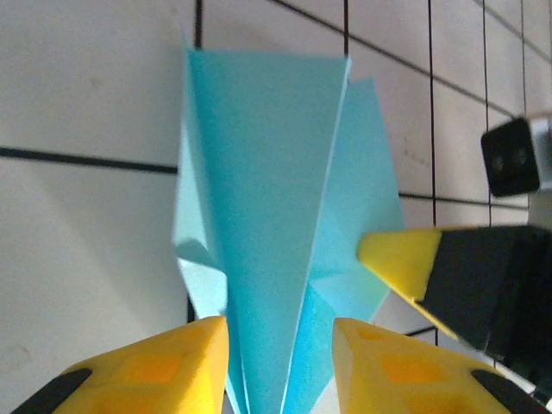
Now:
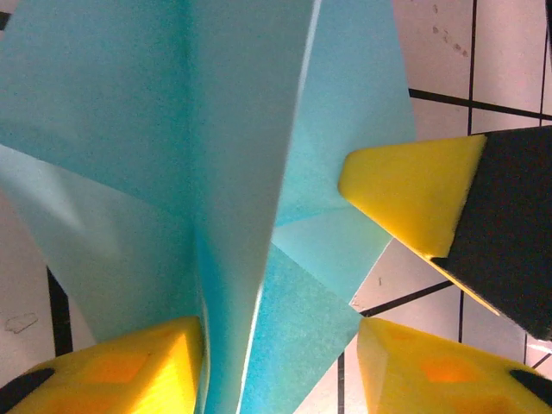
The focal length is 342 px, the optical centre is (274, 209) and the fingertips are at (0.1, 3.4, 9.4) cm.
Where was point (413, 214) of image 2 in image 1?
[402, 274]
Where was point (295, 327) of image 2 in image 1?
[323, 342]
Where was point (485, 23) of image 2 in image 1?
[440, 145]
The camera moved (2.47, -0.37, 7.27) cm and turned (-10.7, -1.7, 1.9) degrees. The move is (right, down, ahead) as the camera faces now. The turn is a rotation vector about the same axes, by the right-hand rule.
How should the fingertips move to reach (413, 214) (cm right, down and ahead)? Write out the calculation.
In image 1: (402, 274)
Lens distortion: small
Corrected for the turn = (402, 274) rotated by (10.7, 1.7, -1.9) degrees = (413, 205)
Disparity in y = 205 - 214 = -9 px, too small to triangulate
Depth ≈ 9.3 cm
Right of the camera = (x - centre x) · depth / focal length = (413 - 274) · 9.3 / 342 = 3.8 cm
Down from the camera = (y - centre y) · depth / focal length = (214 - 209) · 9.3 / 342 = 0.1 cm
Offset = (right, down, depth) - fingertips = (3.8, 0.1, 9.3) - (0.1, 3.4, 9.4) = (3.7, -3.3, -0.1) cm
Between the fingers? no
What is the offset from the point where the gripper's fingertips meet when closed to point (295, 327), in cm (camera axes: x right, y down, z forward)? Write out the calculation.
In image 1: (323, 342)
Lens distortion: small
Corrected for the turn = (323, 342) rotated by (10.7, 1.7, -1.9) degrees = (334, 271)
Disparity in y = 271 - 327 = -56 px
Pixels from centre = 271 - 209 = 62 px
Depth = (focal length · move down - pixels from centre · move ahead) / disparity = (342 · (-0.37) - 62 · 7.27) / (-56) = (-126.54 - 450.74) / (-56) = -577.28 / (-56) = 10.3 cm
Right of the camera = (x - centre x) · depth / focal length = (295 - 274) · 10.3 / 342 = 0.6 cm
Down from the camera = (y - centre y) · depth / focal length = (327 - 209) · 10.3 / 342 = 3.6 cm
Offset = (right, down, depth) - fingertips = (0.6, 3.6, 10.3) - (0.1, 3.4, 9.4) = (0.5, 0.2, 0.9) cm
Between the fingers? maybe
